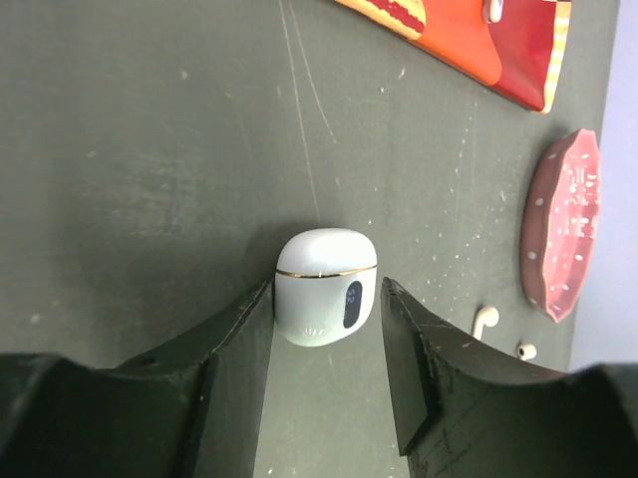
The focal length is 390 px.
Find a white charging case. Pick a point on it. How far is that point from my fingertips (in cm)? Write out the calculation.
Where the fingertips would meet: pixel (326, 289), depth ≈ 14.9 cm
White charging case: pixel (326, 266), depth ≈ 14.0 cm
Forward = object depth − fingertip depth = 14.0 − 14.9 = -0.9 cm
Right of the fingertips ≈ 0.0 cm
Down from the fingertips ≈ -1.0 cm
Distance = √(forward² + right² + down²) = √((-0.9)² + 0.0² + (-1.0)²) = 1.3 cm
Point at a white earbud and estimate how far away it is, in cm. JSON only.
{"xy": [488, 316], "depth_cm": 29.8}
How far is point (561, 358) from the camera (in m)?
0.537
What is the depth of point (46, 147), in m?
0.098
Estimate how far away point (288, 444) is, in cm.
17.5
